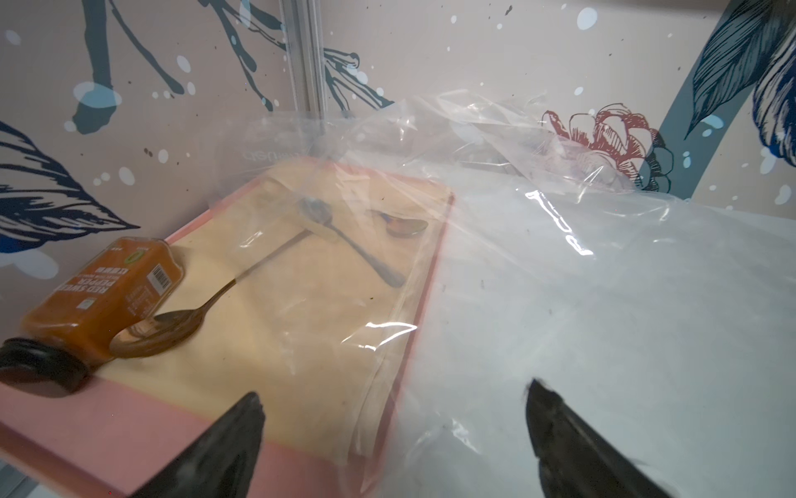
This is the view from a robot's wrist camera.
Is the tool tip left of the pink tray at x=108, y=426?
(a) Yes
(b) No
b
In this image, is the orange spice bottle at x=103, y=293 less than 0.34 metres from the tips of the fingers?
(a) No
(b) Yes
b
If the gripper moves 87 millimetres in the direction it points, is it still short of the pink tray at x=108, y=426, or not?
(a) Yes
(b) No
b
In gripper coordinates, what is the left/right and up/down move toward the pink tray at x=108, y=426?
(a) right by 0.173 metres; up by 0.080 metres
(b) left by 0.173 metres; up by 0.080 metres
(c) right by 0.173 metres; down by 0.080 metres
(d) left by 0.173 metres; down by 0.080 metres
d
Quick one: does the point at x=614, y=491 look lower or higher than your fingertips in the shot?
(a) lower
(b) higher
a
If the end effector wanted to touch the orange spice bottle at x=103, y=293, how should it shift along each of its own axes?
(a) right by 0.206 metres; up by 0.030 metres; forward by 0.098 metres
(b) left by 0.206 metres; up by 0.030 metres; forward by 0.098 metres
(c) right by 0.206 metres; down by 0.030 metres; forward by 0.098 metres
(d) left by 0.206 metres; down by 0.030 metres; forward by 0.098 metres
d
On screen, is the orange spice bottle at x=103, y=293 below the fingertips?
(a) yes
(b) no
b
